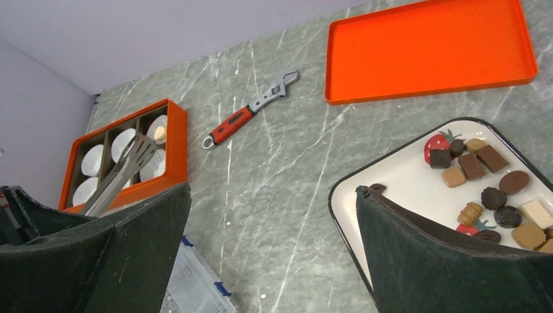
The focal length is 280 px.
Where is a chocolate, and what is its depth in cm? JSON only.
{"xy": [471, 166], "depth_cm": 39.0}
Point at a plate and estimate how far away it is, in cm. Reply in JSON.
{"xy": [398, 182], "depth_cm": 43.4}
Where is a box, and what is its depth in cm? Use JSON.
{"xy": [180, 150], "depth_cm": 61.5}
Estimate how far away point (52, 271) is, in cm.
6.1
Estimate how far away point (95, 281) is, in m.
0.075
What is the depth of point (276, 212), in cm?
49.7
